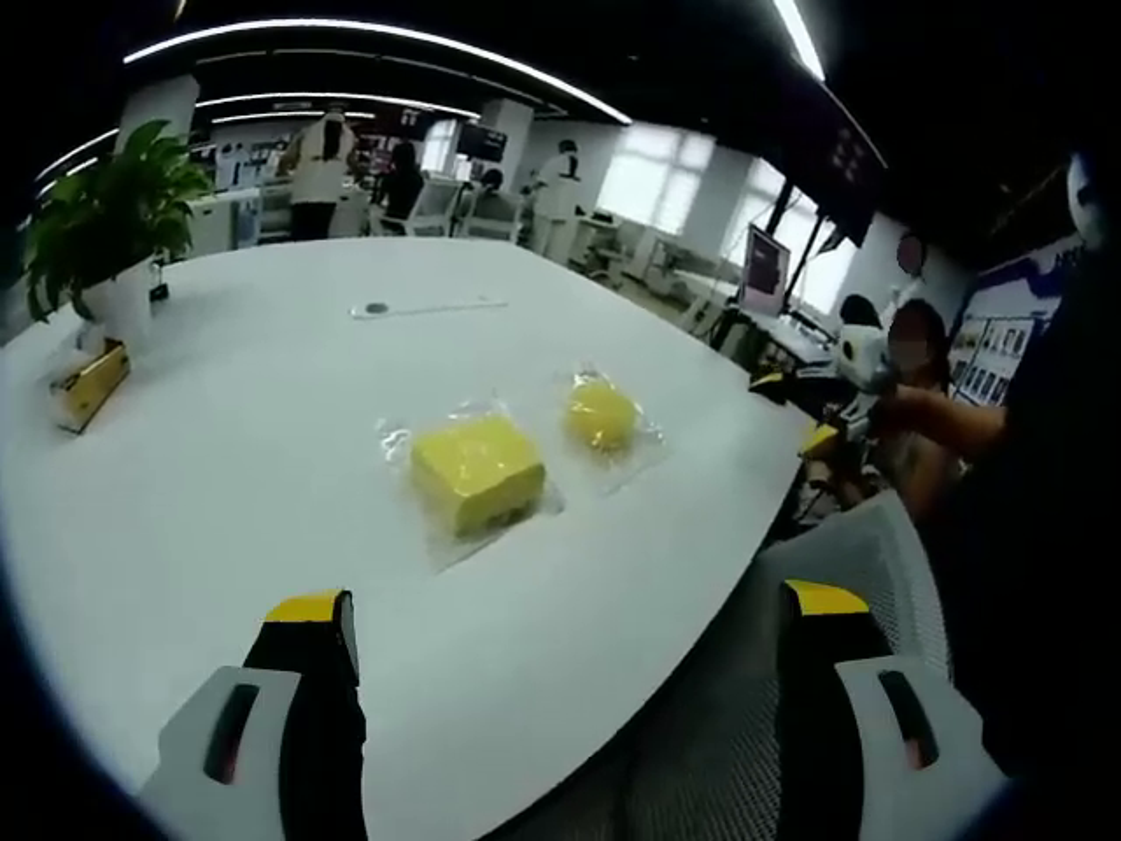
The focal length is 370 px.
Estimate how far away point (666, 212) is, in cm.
441.1
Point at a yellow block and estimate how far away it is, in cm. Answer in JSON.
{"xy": [477, 468], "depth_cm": 26.0}
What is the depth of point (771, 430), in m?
0.577
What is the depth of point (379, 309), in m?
0.514
